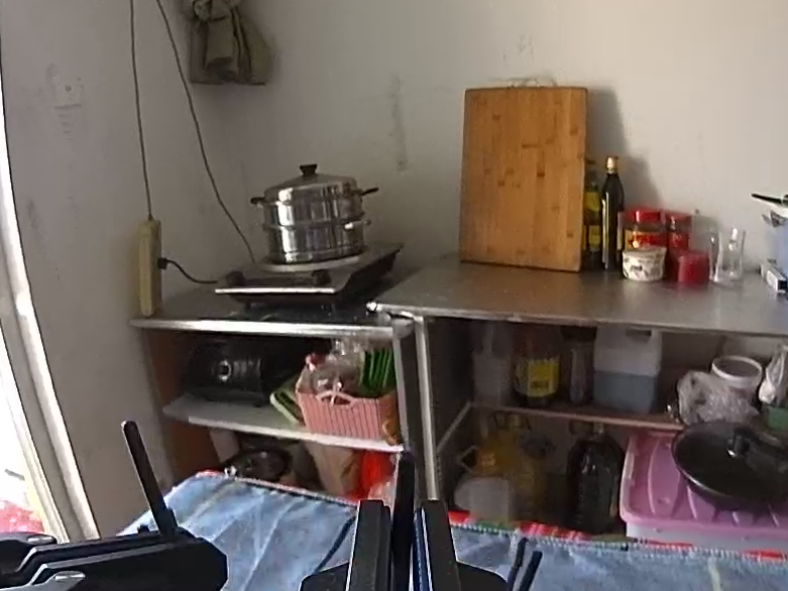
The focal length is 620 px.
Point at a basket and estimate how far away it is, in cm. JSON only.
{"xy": [339, 412], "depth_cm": 130.2}
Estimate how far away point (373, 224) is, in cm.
163.6
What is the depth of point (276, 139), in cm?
165.1
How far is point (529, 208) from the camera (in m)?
1.40
